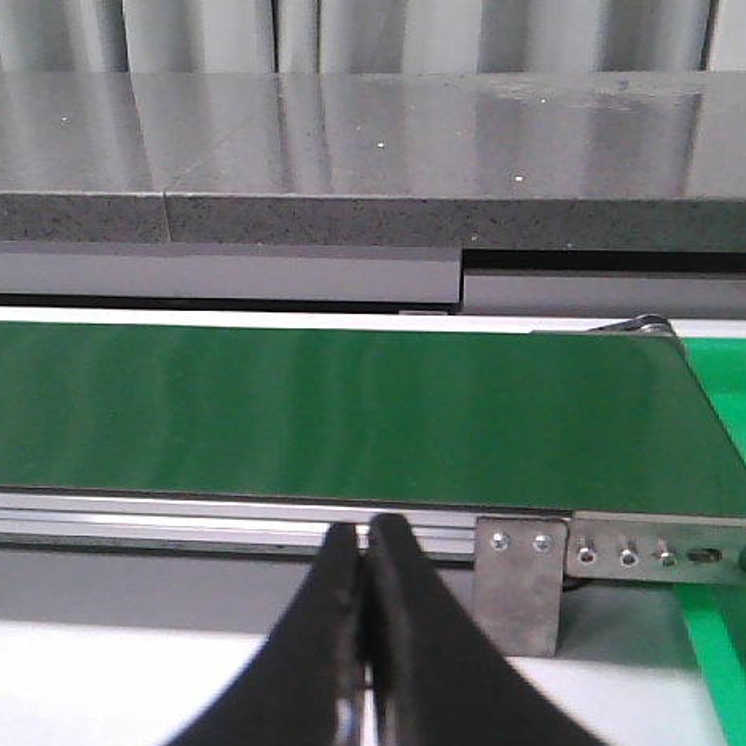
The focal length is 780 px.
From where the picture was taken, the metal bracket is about 29.6 centimeters away.
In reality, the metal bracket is 3.3 centimeters wide.
